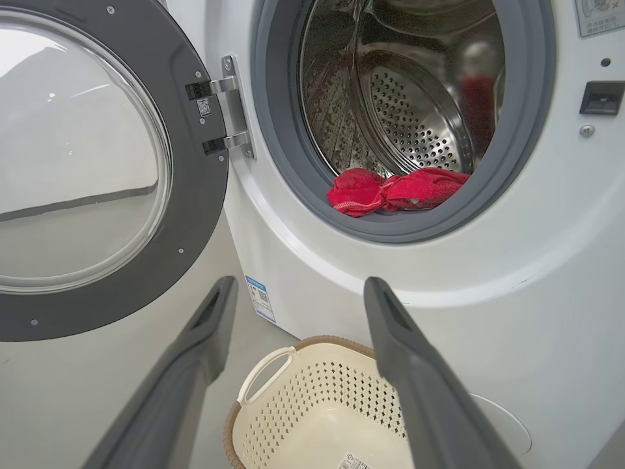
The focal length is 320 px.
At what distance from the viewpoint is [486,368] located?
36.6 centimetres

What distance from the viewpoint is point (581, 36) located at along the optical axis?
0.734 feet

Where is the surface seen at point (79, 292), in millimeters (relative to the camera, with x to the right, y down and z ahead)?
(-309, 76, 394)

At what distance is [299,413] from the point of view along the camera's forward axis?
506 millimetres

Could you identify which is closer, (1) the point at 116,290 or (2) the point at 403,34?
(1) the point at 116,290

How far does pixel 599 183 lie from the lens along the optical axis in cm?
24.8

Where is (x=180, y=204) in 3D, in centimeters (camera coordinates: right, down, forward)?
(-19.0, -4.3, 44.8)

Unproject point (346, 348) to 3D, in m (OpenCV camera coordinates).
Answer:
(0.051, 0.175, 0.480)

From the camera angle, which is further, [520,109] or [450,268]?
[450,268]

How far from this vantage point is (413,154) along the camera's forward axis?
2.416ft

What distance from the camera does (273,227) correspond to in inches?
20.78

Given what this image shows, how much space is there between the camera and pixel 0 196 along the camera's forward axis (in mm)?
331

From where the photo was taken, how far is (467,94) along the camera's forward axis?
0.616 meters

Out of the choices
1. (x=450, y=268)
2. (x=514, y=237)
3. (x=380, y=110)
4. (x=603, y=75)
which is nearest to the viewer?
(x=603, y=75)

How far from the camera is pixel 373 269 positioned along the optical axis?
0.443 m

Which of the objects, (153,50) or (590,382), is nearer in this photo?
(590,382)

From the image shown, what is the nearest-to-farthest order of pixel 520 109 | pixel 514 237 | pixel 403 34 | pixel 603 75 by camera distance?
pixel 603 75, pixel 520 109, pixel 514 237, pixel 403 34

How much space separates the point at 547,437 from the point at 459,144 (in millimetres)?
507

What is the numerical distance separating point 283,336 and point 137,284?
1.159 ft

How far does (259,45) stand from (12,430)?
810 mm

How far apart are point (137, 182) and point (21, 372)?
0.651 meters

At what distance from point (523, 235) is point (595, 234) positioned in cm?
5.6

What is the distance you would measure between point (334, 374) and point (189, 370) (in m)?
0.491
